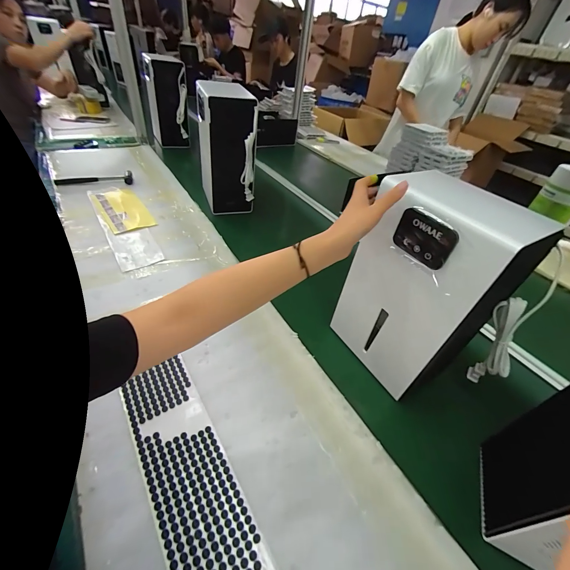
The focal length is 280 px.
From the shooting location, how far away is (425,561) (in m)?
0.35

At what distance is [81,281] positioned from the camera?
2.127ft

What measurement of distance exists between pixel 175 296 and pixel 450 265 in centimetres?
35.2

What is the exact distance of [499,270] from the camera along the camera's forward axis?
12.65 inches

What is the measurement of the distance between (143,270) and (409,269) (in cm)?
62.5

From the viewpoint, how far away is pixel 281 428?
1.491ft

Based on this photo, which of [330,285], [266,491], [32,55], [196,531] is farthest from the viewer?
[32,55]

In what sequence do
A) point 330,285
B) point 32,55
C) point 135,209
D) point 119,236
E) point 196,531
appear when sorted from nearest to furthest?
point 196,531
point 330,285
point 119,236
point 135,209
point 32,55

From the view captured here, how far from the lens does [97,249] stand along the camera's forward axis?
743 millimetres

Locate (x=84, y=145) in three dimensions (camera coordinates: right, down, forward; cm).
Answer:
(-90.4, -62.8, 126.1)

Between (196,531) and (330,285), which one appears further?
(330,285)

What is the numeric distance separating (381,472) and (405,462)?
0.16 m

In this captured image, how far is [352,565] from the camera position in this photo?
1.133ft

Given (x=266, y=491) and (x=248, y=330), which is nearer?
(x=266, y=491)

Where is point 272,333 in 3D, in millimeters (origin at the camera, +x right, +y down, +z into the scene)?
(-26, 102, 587)

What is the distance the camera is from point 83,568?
0.32 metres

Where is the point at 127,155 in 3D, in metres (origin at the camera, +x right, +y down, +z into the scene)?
(-0.701, -0.576, 1.246)

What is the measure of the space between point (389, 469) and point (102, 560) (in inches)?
15.02

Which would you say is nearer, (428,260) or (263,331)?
(428,260)

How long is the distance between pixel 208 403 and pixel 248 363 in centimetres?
10.0

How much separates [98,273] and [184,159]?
1004mm

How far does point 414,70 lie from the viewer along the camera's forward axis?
139.7 cm

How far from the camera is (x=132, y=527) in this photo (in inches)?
13.71
